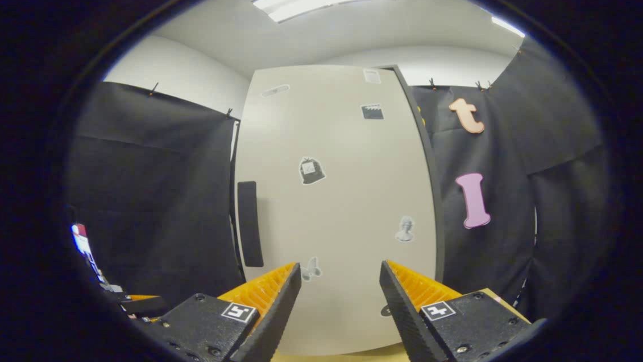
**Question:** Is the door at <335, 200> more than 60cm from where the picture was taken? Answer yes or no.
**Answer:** no

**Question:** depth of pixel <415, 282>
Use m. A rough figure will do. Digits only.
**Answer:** 0.09

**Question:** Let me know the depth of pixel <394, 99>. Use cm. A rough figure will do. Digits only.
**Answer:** 35

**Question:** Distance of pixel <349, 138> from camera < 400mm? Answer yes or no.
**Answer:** yes

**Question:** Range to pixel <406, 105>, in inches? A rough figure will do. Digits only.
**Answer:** 14

